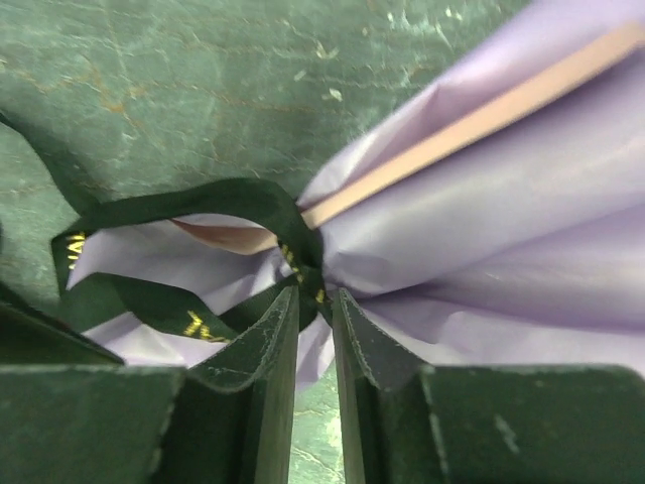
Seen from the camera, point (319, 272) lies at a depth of 16 cm.
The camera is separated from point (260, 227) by 17 cm.
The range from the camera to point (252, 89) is 23 cm.
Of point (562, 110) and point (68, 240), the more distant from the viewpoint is point (68, 240).
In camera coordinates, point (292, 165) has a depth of 23 cm.
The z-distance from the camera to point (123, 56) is 24 cm.
